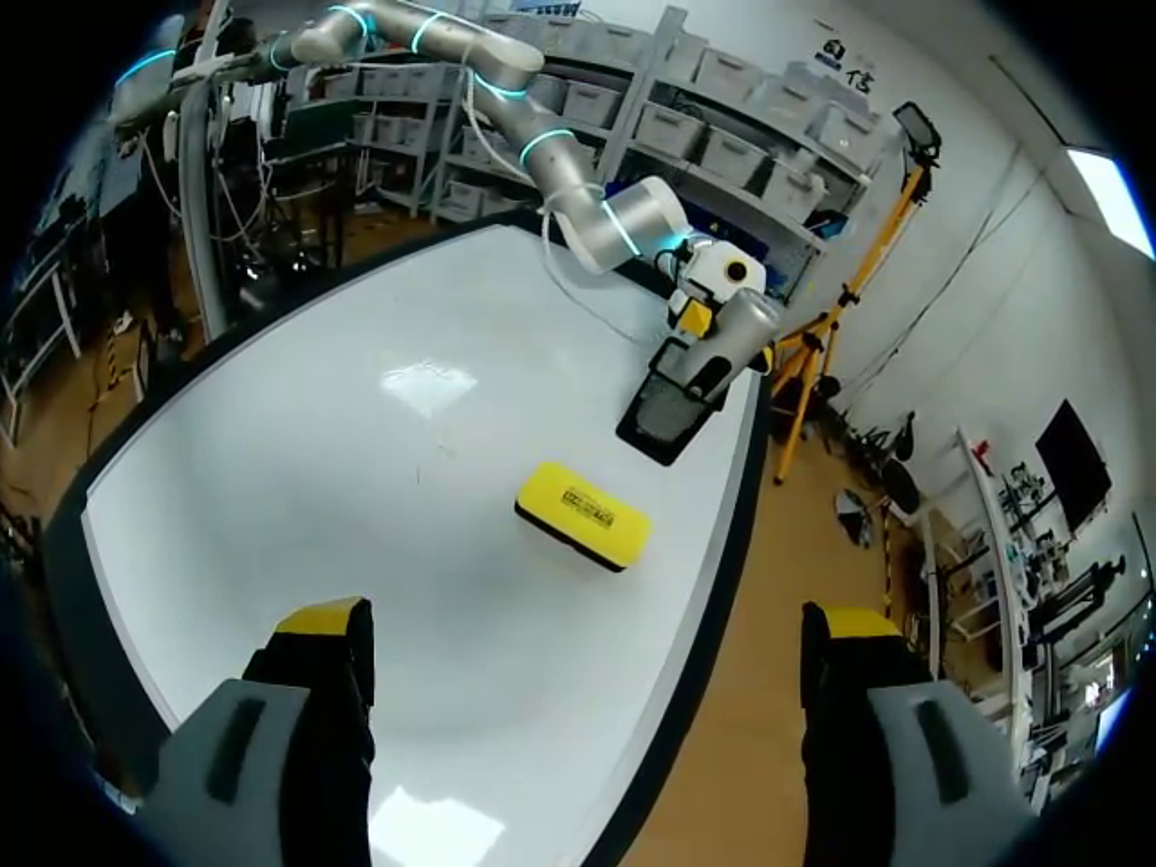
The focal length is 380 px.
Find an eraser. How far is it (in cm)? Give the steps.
Location: (582, 515)
Edges: (527, 480), (641, 550)
Size in pixels = sqrt((641 - 527)^2 + (550 - 480)^2) = 134 px
Real size ≈ 10.9 cm
Distance from the camera = focal length * real size / size in pixels = 380 * 10.9 / 134 = 30.9 cm
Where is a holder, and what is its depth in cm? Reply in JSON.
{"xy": [678, 407], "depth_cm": 35.6}
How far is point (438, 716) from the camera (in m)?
0.194
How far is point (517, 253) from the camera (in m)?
0.609
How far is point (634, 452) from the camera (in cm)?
40.1
